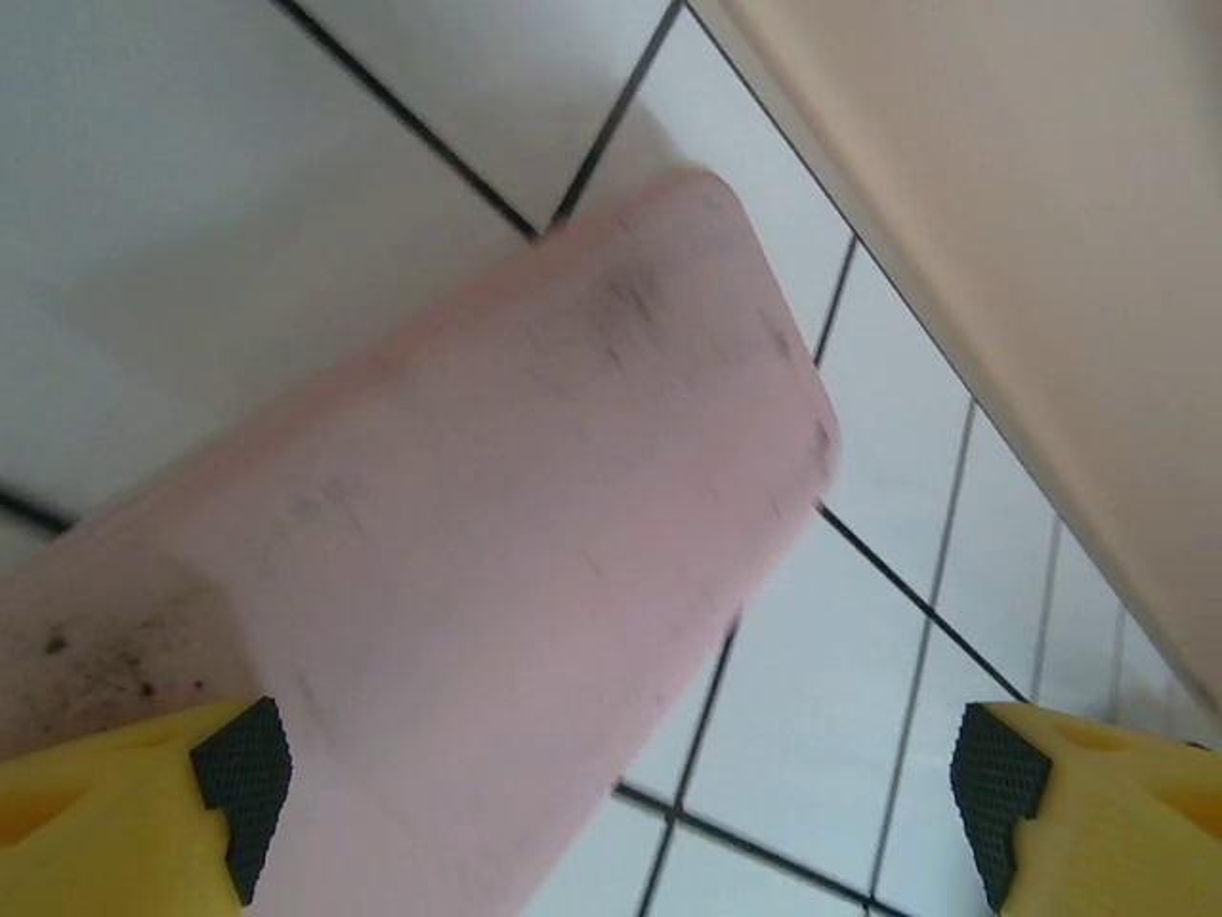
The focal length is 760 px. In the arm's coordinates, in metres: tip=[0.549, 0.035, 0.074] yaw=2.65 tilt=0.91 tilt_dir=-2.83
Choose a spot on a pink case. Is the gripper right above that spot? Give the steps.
Pink case: at (495, 574)
Going straight down, the gripper lands at: (426, 690)
Gap right in the picture ~ 0.013 m
Gap up in the picture ~ 0.020 m
Picture right, in the arm's axes = (cos(yaw), sin(yaw)) = (cos(2.65), sin(2.65)) = (-0.882, 0.472)
Picture up, in the arm's axes = (-sin(yaw), cos(yaw)) = (-0.472, -0.882)
Move = gap right * picture right + gap up * picture up = 0.013 * (-0.882, 0.472) + 0.020 * (-0.472, -0.882) = (-0.021, -0.012) m
Goal = tip + move = (0.549, 0.035) + (-0.021, -0.012) = (0.528, 0.023) m
Distance to move = sqrt((-0.021)**2 + (-0.012)**2) = 0.024 m
Lined up (within 0.02 m)? 0.024 >= 0.02, so no
